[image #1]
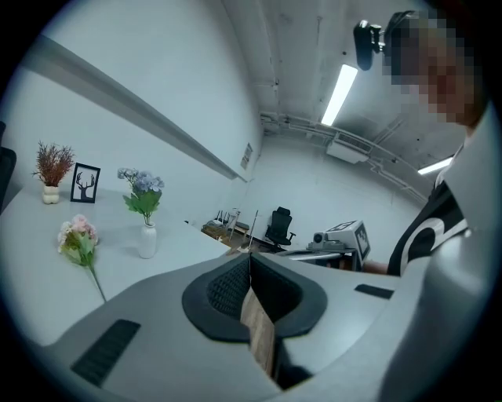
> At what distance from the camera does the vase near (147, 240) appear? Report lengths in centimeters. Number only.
30.9
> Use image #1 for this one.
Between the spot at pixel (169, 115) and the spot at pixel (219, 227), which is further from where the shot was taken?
spot at pixel (219, 227)
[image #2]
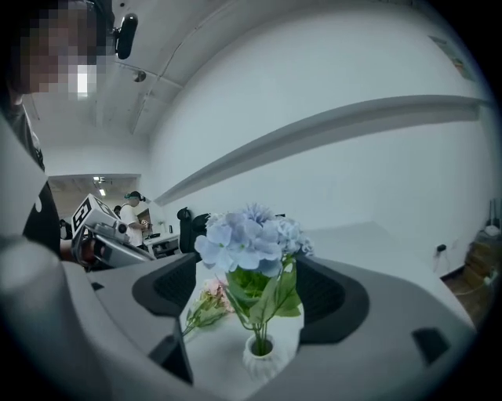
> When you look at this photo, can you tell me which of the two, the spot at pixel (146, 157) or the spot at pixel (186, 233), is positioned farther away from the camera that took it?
spot at pixel (146, 157)
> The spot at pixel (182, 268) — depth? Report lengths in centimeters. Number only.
6.5
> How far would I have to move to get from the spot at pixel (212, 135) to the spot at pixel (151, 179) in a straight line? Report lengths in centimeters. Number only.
201.7
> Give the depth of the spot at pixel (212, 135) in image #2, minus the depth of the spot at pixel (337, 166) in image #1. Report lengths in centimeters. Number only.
-172.4
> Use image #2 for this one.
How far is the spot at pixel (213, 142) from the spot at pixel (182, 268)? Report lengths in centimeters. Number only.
116.2
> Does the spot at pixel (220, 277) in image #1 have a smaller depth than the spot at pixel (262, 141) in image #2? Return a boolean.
true
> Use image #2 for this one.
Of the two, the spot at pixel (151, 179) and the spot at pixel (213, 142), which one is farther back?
spot at pixel (151, 179)
